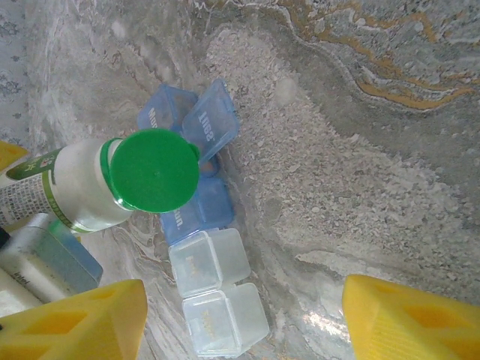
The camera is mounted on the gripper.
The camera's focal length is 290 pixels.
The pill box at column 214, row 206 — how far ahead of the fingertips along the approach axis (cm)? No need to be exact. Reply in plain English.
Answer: Ignoring sideways offset, the pill box at column 214, row 206 is ahead of the fingertips along the tool axis by 6 centimeters.
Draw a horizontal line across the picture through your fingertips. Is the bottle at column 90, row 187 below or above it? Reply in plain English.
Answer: The bottle at column 90, row 187 appears above the fingertips in the picture.
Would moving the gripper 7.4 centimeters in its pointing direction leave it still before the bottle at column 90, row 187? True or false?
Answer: False.
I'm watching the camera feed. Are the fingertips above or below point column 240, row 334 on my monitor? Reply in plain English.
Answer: The fingertips appear above point column 240, row 334 in the shot.
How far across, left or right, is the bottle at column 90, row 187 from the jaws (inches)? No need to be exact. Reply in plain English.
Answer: To line the gripper up with the bottle at column 90, row 187, it needs to move 3 inches to the left.
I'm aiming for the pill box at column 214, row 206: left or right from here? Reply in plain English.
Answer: The pill box at column 214, row 206 lies to the gripper's left.
